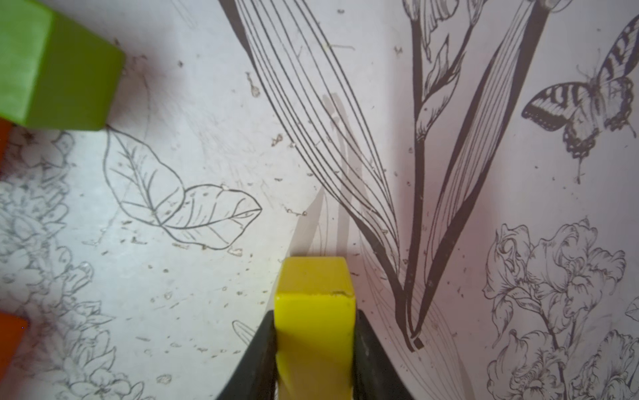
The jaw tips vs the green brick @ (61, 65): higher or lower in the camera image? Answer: The jaw tips are lower in the camera image.
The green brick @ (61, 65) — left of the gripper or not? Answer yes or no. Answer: Yes
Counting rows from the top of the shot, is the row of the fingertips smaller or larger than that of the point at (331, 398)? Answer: The row number is smaller for the fingertips.
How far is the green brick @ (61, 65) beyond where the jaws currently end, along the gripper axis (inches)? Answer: 0.3in more.
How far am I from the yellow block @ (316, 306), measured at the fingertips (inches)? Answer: About 0.7in straight-line.
